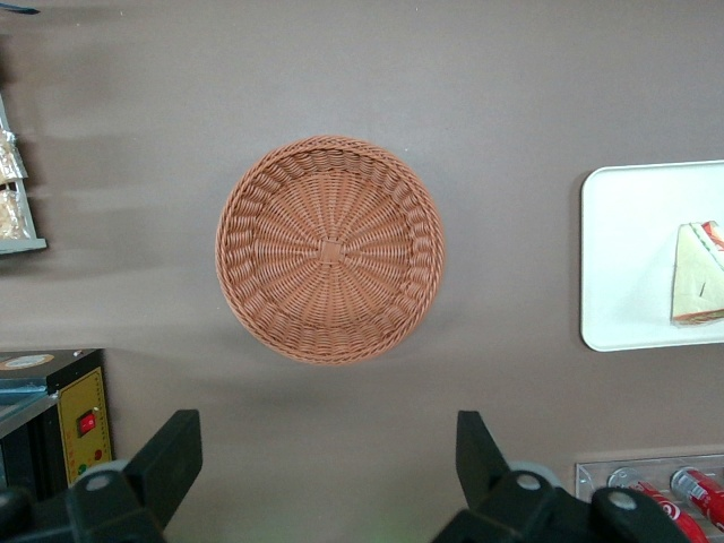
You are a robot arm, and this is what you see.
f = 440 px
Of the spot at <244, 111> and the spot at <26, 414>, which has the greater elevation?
spot at <26, 414>
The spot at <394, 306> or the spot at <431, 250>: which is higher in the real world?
spot at <431, 250>
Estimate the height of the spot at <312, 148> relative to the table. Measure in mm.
57
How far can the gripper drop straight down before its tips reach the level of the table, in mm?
463
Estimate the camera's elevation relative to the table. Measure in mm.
618
